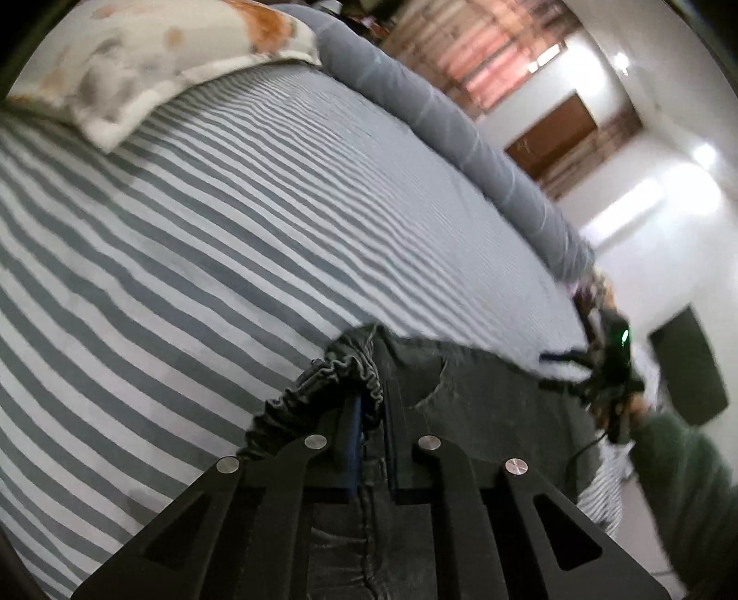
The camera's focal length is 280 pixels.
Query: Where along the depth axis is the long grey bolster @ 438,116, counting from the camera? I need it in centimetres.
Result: 61.7 cm
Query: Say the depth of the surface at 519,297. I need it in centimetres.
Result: 45.6 cm
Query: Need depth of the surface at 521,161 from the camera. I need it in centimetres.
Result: 283.8 cm
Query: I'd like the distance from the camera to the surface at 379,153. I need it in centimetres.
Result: 36.5 cm
